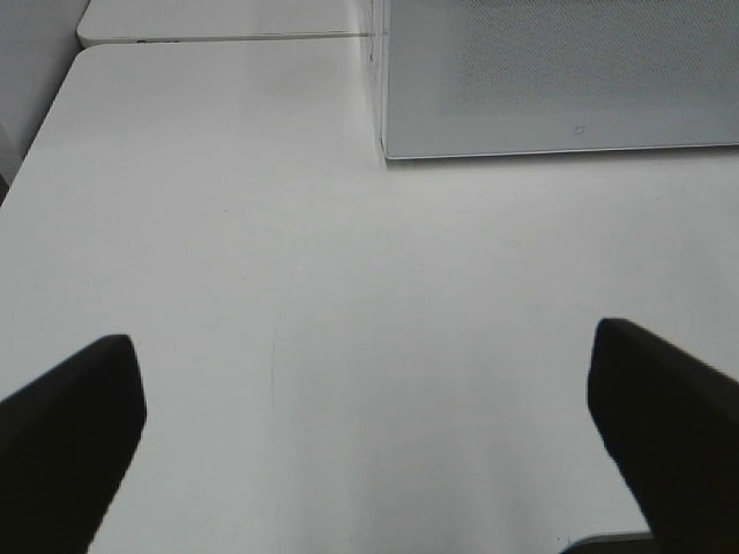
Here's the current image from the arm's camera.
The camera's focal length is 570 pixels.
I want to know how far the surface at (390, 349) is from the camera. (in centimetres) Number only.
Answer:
41.4
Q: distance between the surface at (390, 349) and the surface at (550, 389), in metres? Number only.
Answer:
0.113
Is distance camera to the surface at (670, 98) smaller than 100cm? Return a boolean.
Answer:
True
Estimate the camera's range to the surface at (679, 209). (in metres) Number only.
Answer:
0.500
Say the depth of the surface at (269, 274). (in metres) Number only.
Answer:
0.460
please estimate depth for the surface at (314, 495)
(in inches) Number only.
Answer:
13.8
